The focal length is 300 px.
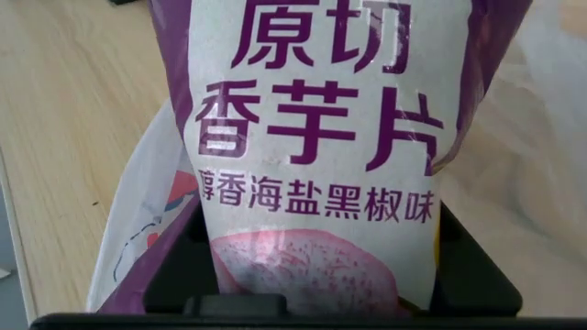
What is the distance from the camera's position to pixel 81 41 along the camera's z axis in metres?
0.413

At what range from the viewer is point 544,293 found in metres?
0.166

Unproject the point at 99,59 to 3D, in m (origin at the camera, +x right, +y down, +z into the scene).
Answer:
(-0.245, -0.134, 0.380)

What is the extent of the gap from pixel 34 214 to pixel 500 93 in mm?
354

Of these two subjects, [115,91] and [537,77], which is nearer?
[537,77]

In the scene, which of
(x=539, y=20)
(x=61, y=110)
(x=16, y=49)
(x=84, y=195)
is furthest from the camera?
(x=16, y=49)

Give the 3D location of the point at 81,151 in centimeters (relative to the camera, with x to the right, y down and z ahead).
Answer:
(-18.9, -1.1, 26.8)

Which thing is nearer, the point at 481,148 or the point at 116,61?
the point at 481,148

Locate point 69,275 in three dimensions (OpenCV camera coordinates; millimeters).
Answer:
(-143, 72, 192)

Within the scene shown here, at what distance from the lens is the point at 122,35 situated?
0.423 m

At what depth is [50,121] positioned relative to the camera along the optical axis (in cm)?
29.7

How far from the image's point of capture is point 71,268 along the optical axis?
195 millimetres

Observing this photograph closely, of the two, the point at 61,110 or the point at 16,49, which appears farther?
the point at 16,49

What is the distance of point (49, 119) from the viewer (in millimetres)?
300

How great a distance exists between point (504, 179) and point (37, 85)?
47.3 cm

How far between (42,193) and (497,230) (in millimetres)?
338

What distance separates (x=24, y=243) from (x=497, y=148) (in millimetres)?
343

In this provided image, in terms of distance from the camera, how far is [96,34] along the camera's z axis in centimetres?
42.7

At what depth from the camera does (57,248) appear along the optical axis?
205 mm

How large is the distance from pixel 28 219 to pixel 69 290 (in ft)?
0.250

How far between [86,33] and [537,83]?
531mm

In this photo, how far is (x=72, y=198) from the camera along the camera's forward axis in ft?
0.765

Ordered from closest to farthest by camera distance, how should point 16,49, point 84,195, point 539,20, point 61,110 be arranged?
point 539,20 → point 84,195 → point 61,110 → point 16,49
